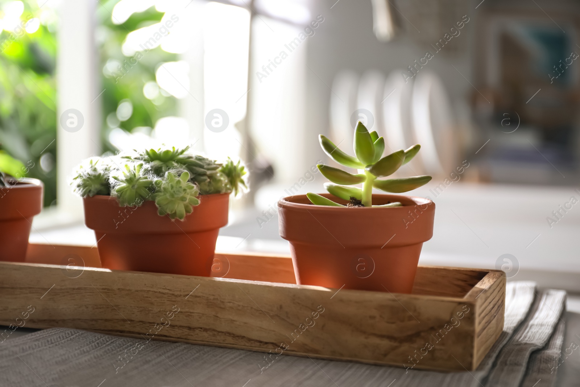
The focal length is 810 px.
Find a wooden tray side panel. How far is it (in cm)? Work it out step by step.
Location: (489, 314)
Endpoints: (477, 367), (496, 271)
Size in the image = sqrt((496 - 477)**2 + (367 - 271)**2) = 98 px
True size ~ 5.9 cm
Distance from the camera = focal length * true size / size in the image = 810 * 5.9 / 98 = 48.8 cm
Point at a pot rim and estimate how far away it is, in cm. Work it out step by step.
Location: (318, 208)
Endpoints: (278, 203), (432, 202)
Size in the image = sqrt((432 - 278)**2 + (203 - 202)**2) = 154 px
True size ~ 9.6 cm
Distance from the camera = focal length * true size / size in the image = 810 * 9.6 / 154 = 50.5 cm
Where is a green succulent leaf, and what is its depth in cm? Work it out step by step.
Location: (401, 184)
Endpoints: (373, 186), (430, 180)
Size in the image = sqrt((430 - 373)**2 + (186 - 180)**2) = 57 px
True size ~ 3.5 cm
Distance from the camera = focal length * true size / size in the image = 810 * 3.5 / 57 = 49.7 cm
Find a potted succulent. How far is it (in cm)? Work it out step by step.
Location: (156, 208)
Endpoints: (85, 208), (226, 208)
Size in the image = 226 - 85 = 141 px
True size ~ 9.3 cm
Distance from the camera = focal length * true size / size in the image = 810 * 9.3 / 141 = 53.4 cm
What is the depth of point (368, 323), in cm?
46.6
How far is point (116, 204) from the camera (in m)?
0.521
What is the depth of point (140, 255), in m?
0.530
